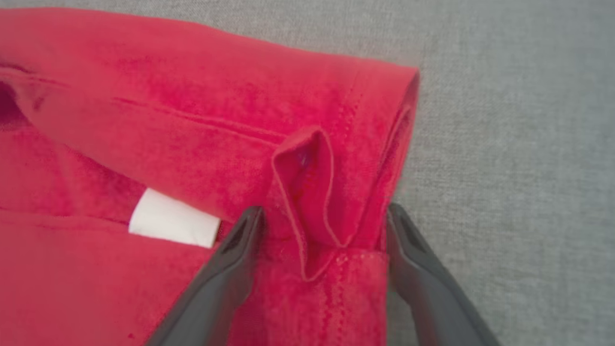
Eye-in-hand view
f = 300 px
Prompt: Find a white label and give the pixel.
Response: (175, 225)

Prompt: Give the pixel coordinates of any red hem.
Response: (308, 187)

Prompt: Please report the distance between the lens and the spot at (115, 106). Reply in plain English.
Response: I'd say 10.6 cm.

